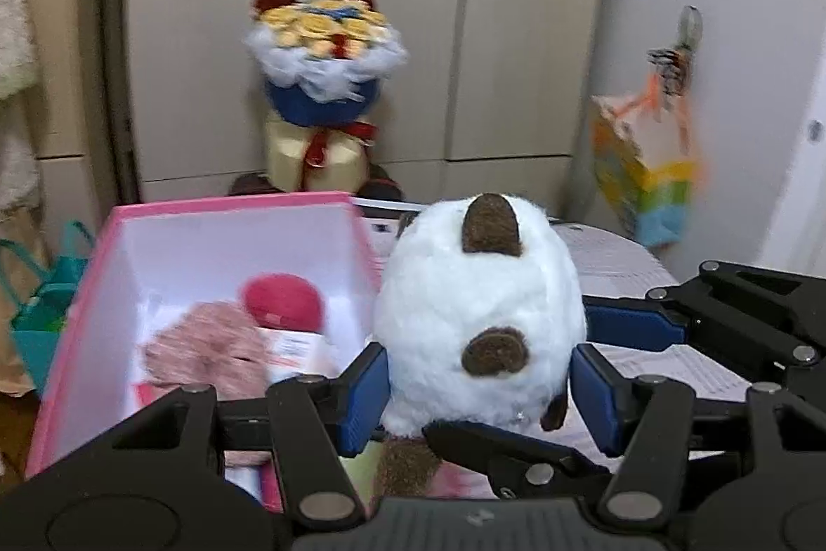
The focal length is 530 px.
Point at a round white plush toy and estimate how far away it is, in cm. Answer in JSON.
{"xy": [479, 305], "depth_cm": 14.4}
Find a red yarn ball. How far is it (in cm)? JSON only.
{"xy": [282, 301], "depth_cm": 35.0}
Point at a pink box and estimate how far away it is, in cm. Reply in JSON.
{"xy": [226, 208], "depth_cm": 39.0}
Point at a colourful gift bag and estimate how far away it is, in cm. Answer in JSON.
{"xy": [647, 178], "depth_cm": 86.4}
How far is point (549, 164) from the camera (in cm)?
133.7
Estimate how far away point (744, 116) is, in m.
0.792
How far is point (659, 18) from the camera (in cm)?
99.2
